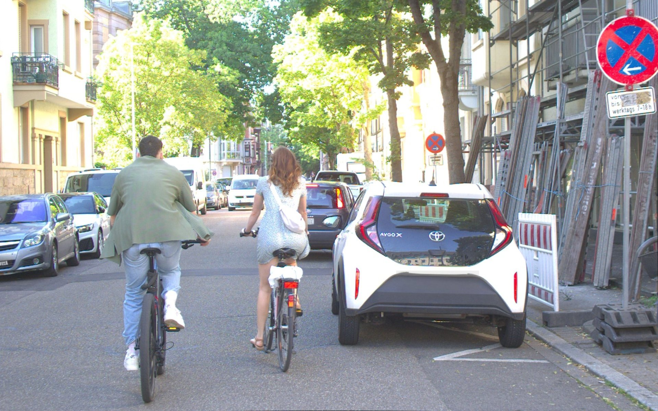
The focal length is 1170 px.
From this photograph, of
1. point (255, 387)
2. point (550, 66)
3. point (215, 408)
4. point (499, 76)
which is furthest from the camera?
point (499, 76)

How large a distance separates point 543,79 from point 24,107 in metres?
16.0

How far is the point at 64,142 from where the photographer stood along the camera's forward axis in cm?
4179

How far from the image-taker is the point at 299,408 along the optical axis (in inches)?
321

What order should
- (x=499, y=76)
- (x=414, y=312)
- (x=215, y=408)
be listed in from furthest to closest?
(x=499, y=76)
(x=414, y=312)
(x=215, y=408)

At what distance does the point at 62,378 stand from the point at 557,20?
19.4 meters

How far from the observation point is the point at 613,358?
10.3 metres

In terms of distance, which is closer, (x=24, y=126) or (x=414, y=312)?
(x=414, y=312)

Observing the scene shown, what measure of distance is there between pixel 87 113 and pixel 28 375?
119 feet

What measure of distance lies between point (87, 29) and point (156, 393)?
1413 inches

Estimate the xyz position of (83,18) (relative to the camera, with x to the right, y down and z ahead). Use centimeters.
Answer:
(-846, -632, 4082)

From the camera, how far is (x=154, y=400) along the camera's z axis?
7732mm

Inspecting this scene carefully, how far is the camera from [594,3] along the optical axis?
79.6 feet

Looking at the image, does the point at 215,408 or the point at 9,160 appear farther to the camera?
the point at 9,160

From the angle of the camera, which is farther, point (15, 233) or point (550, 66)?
point (550, 66)

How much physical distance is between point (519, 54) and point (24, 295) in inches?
766

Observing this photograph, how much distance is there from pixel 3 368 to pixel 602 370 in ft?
16.7

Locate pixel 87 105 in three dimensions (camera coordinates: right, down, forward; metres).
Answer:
(-8.74, -3.48, 42.94)

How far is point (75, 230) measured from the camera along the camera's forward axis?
839 inches

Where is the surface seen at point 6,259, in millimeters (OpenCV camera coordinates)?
(-5199, 938, 19065)

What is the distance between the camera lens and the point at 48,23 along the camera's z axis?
3833 centimetres

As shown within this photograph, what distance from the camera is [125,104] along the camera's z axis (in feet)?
229

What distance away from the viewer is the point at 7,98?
112 feet
